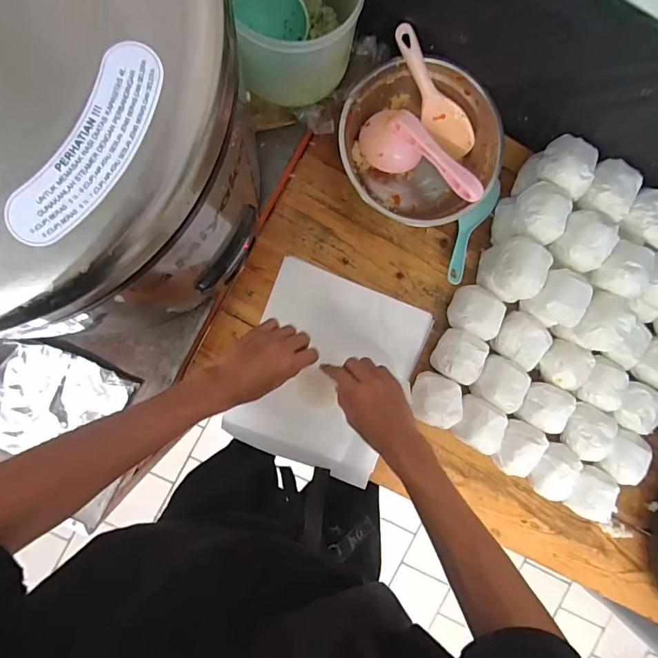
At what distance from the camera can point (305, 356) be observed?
0.529m

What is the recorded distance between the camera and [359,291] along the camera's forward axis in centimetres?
64.6

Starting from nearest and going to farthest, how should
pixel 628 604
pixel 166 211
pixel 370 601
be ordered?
pixel 166 211, pixel 370 601, pixel 628 604

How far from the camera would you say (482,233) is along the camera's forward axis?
68.7 centimetres

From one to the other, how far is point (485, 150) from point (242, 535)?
0.607 metres

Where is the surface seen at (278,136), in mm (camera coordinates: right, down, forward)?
(-69, -267, 587)

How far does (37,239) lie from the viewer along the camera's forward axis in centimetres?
23.6

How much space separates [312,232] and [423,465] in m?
0.371

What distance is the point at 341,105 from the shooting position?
22.85 inches

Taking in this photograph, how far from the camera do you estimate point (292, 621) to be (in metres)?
0.358

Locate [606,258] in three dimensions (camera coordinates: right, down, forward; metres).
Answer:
(0.403, -0.102, 0.616)

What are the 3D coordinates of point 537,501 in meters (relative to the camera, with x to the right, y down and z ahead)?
(0.345, 0.285, 0.702)

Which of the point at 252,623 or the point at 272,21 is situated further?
the point at 272,21

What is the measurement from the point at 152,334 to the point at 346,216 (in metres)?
0.334

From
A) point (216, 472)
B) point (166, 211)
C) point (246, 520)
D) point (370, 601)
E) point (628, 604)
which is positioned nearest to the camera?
point (166, 211)

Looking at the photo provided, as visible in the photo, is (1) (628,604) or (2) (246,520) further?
(1) (628,604)

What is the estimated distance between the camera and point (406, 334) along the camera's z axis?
671 millimetres

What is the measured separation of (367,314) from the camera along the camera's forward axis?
0.652m

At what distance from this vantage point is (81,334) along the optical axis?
1.864ft

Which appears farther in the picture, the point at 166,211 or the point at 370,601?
the point at 370,601

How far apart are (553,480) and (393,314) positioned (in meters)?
0.360

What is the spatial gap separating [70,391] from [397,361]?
464mm

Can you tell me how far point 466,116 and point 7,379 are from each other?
723 mm
